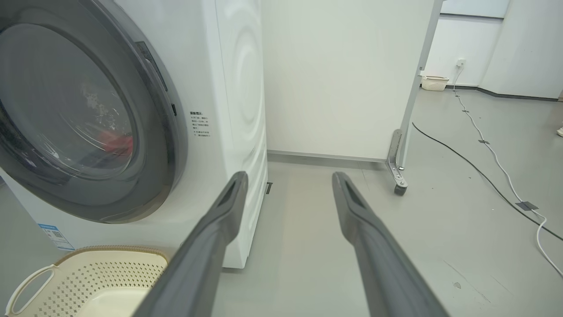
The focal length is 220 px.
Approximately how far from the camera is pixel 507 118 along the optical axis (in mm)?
1721

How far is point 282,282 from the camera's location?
0.562m

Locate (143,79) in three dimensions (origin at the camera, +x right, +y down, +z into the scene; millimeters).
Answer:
(-191, -109, 298)

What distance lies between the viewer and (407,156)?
1158mm

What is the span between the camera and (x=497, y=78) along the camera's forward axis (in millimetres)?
2377

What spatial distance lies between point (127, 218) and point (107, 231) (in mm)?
174

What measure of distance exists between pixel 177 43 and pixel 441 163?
1284 mm

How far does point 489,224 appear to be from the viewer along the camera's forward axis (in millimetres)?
739

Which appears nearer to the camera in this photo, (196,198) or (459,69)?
(196,198)

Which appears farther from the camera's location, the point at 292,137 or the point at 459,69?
the point at 459,69

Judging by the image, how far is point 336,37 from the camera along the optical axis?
759 millimetres

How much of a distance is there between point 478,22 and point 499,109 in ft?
3.820

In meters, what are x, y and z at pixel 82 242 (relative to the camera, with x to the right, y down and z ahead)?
(-0.536, 0.229, 0.564)

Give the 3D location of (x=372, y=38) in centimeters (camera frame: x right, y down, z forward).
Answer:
(32.1, -41.7, 74.8)

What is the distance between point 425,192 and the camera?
0.902 meters

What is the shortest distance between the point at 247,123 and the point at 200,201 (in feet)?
0.639

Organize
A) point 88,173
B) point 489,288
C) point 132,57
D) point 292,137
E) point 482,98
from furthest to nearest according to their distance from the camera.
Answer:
1. point 482,98
2. point 292,137
3. point 489,288
4. point 88,173
5. point 132,57

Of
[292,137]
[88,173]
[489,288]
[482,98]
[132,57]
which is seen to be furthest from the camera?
[482,98]

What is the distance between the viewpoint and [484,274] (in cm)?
57.5

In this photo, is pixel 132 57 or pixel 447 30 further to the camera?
pixel 447 30

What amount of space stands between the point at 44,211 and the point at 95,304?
0.856 ft

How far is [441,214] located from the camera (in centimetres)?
78.7

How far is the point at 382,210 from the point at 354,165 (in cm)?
31.7
